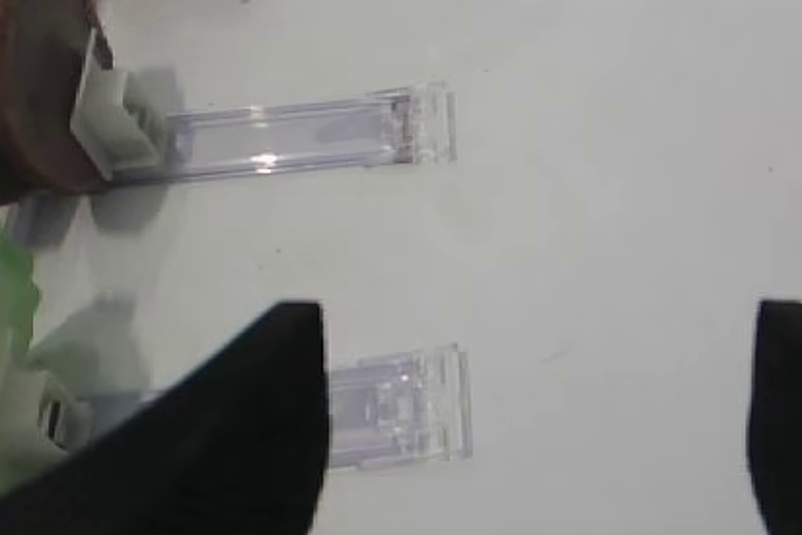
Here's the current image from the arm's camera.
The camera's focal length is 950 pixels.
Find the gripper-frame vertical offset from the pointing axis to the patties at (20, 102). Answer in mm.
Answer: Down by 30 mm
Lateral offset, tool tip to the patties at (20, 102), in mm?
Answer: Left by 173 mm
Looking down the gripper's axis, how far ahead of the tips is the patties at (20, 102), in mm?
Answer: 204 mm
